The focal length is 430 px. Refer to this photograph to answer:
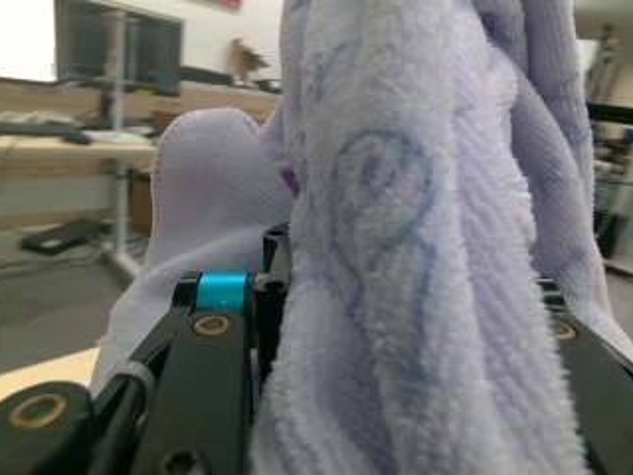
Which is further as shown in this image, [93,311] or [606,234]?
[606,234]

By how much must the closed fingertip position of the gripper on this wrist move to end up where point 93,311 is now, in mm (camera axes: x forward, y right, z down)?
(1530, -867, 278)

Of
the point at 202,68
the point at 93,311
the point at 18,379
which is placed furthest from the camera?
the point at 202,68

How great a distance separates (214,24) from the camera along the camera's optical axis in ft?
9.037

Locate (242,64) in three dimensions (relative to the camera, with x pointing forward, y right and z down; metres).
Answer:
(2.953, -0.513, -1.195)

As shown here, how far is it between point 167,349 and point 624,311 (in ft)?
9.816

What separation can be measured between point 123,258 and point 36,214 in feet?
1.271

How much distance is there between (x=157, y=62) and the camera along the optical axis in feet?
5.234

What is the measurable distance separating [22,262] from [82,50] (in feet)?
3.364

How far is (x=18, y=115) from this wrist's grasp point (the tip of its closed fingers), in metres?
1.839

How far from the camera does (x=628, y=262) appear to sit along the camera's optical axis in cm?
319.2

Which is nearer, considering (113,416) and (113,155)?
(113,416)

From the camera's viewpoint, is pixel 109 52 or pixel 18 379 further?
pixel 109 52

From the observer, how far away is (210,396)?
0.200ft

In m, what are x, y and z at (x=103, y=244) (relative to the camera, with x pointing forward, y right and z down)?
(2.085, -1.039, 0.033)

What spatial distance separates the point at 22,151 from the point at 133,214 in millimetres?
1210

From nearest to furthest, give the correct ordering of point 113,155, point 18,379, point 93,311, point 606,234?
point 18,379
point 113,155
point 93,311
point 606,234

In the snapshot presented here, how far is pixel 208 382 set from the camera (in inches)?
2.50

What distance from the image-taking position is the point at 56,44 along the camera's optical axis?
4.521 ft

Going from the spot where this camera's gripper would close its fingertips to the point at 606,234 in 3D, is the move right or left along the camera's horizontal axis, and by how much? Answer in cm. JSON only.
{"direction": "right", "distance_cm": 211.7}

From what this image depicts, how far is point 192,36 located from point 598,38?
301.6 cm

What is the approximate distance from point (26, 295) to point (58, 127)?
2.219 ft

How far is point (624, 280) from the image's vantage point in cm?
296.9

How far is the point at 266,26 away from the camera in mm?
2990

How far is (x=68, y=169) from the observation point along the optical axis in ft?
5.874

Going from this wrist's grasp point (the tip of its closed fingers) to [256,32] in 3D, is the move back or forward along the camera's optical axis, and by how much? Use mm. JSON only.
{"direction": "forward", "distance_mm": 2840}

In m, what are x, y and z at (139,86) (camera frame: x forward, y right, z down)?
(1.593, -0.662, -0.565)
